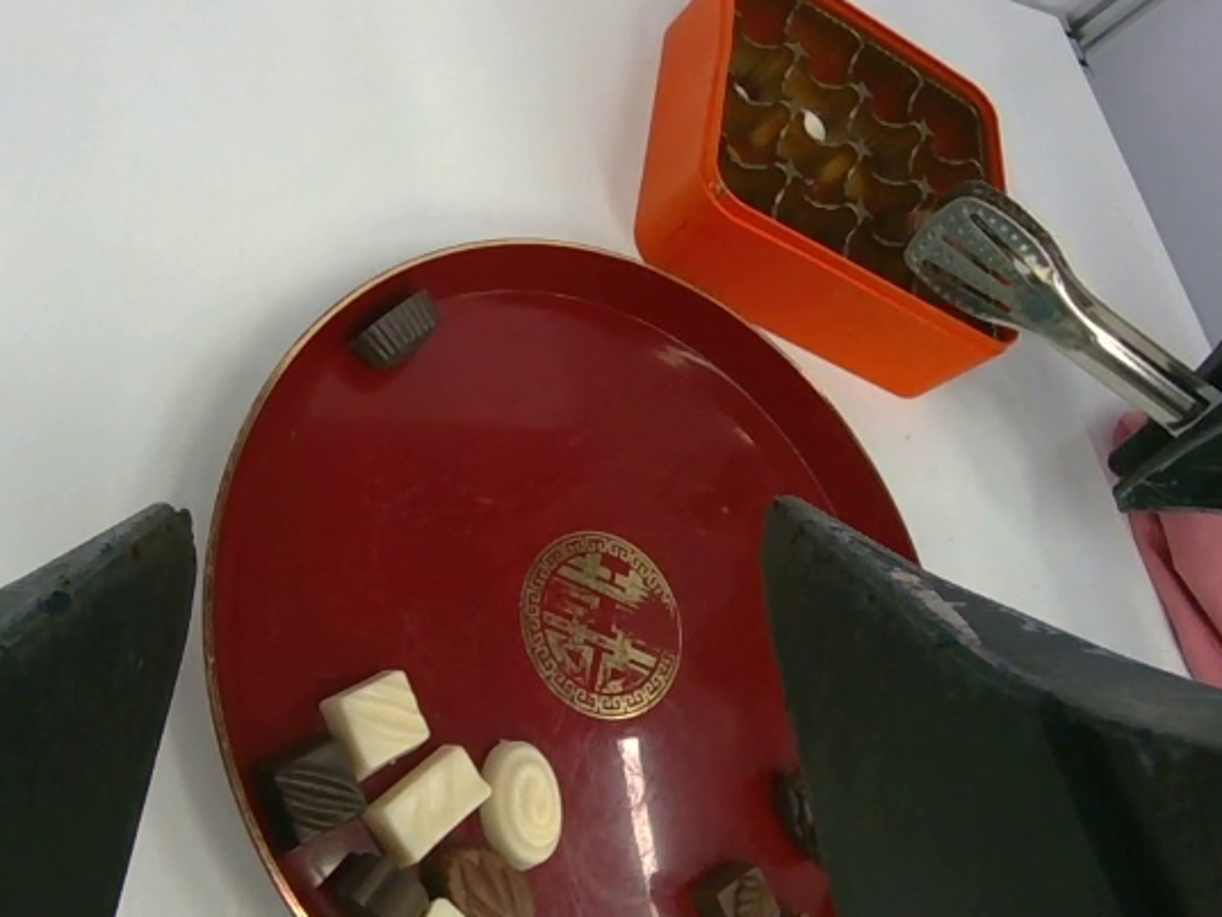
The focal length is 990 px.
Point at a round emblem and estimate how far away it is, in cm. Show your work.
Location: (596, 601)
Endpoints: (600, 532), (600, 717)
Apparent size = 717 - 532 = 185 px
Real size ~ 6.8 cm
Depth = focal length * real size / apparent size = 990 * 6.8 / 185 = 36.4 cm
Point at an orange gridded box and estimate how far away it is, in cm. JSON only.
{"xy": [824, 131], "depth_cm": 51.2}
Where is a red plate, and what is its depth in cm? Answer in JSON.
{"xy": [495, 502], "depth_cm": 36.6}
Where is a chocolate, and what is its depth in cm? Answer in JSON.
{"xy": [468, 874], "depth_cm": 29.1}
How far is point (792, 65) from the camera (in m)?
0.500
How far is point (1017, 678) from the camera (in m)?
0.081
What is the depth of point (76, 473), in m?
0.308
